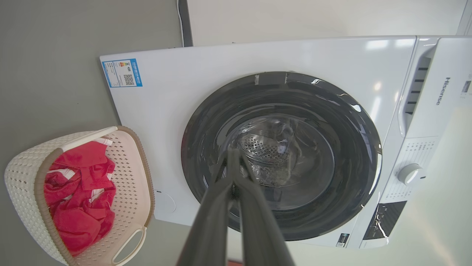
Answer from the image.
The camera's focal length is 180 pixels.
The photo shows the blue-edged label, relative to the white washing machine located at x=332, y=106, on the left.
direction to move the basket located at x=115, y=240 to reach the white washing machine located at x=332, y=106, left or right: right
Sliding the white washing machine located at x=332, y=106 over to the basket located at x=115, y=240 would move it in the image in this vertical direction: down.
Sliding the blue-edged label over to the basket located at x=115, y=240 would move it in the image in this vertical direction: down.
